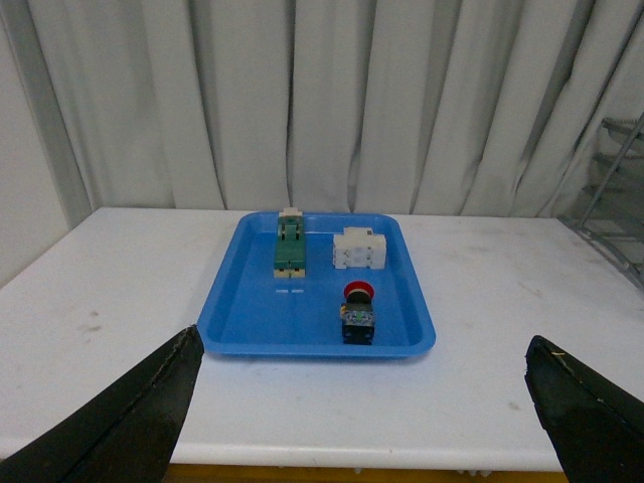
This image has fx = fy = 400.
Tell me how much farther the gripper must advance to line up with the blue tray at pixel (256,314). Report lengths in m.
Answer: It's 0.322 m.
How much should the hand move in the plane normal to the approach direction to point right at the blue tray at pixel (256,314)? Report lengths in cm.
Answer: You'd move 9.1 cm left and 25.9 cm down.
